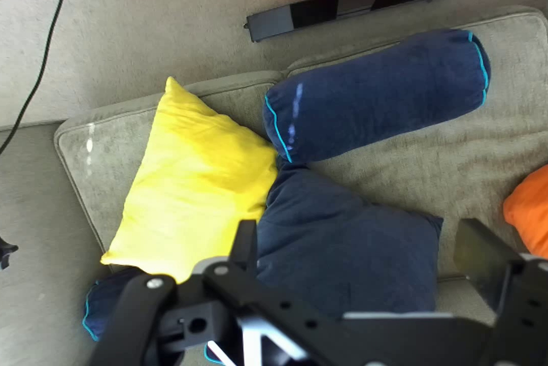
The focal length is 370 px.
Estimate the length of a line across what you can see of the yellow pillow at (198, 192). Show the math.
Real size: about 28.5 cm
Endpoints: (138, 170), (260, 215)
Size in pixels = sqrt((260 - 138)^2 + (215 - 170)^2) = 130 px
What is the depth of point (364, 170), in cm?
85.2
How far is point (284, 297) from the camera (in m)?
0.096
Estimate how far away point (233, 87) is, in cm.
84.9
